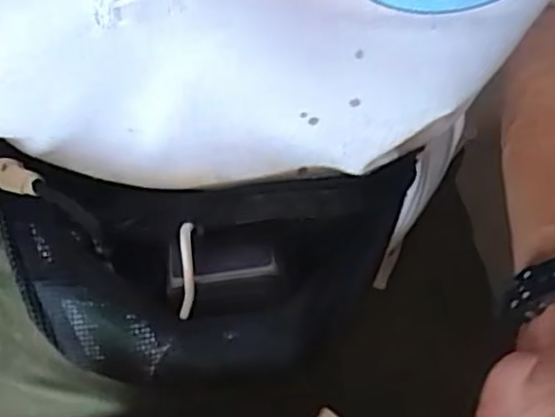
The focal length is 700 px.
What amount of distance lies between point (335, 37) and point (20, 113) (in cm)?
13.5

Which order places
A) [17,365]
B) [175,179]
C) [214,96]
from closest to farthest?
[214,96]
[175,179]
[17,365]

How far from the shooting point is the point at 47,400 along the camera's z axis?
0.53 metres

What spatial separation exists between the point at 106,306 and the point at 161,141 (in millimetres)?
101

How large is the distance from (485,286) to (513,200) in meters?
0.20

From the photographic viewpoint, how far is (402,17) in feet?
0.81

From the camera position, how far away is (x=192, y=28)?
0.24m

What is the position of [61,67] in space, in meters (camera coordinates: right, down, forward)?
(-0.081, -0.053, 0.261)

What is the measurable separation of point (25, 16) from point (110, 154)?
0.293 feet

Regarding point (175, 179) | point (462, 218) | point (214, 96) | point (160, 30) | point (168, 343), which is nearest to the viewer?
point (160, 30)

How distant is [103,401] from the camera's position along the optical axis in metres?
0.53

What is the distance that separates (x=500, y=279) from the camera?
559 mm

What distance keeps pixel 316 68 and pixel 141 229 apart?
0.13 meters

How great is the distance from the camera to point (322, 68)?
0.868ft

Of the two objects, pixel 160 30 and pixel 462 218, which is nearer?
pixel 160 30

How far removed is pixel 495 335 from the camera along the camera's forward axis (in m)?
0.55

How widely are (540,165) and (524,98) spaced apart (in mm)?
46

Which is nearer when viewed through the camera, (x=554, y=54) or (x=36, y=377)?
(x=554, y=54)

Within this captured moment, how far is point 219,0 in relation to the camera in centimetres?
23.4

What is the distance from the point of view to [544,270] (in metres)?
0.32

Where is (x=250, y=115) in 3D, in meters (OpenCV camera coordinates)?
(-0.011, -0.038, 0.288)

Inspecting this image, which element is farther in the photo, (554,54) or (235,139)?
(554,54)

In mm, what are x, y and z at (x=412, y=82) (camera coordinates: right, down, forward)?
(52, -49, 275)
